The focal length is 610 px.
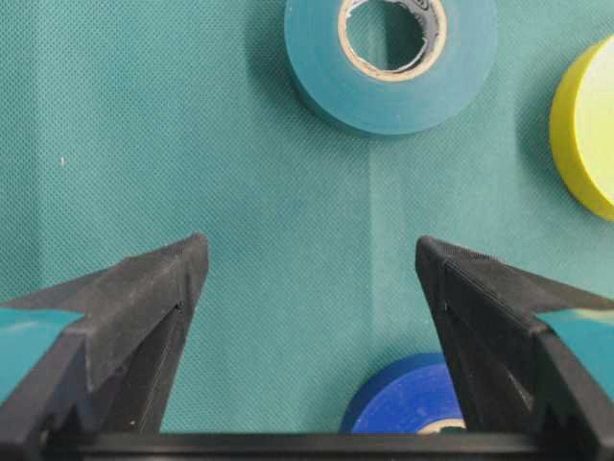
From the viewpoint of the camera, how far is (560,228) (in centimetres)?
22.9

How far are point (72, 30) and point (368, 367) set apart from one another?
0.160 m

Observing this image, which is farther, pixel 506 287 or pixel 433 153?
pixel 433 153

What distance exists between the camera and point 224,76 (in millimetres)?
219

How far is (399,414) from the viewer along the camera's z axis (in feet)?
0.682

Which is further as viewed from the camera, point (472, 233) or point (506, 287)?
point (472, 233)

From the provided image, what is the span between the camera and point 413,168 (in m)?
0.224

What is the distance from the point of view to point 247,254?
21.9 cm

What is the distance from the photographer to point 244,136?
219mm

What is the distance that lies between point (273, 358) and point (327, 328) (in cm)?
2.2

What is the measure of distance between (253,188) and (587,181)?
0.118 m

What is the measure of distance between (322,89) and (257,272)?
2.68 inches

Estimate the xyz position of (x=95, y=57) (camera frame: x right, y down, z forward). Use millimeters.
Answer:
(-71, -60, 215)

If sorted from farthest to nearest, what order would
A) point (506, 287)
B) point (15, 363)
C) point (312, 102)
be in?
point (312, 102)
point (506, 287)
point (15, 363)

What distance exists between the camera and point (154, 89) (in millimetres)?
217

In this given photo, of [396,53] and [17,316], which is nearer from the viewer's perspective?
[17,316]

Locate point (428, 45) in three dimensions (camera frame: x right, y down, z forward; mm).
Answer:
(46, -63, 212)

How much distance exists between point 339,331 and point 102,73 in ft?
0.410

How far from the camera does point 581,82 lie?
211 millimetres

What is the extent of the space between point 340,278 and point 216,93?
3.14 inches

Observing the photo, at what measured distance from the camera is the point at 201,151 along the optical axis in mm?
218

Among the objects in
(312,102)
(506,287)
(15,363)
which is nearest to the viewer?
(15,363)

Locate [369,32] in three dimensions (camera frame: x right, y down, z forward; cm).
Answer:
(2.6, -7.1, 22.3)
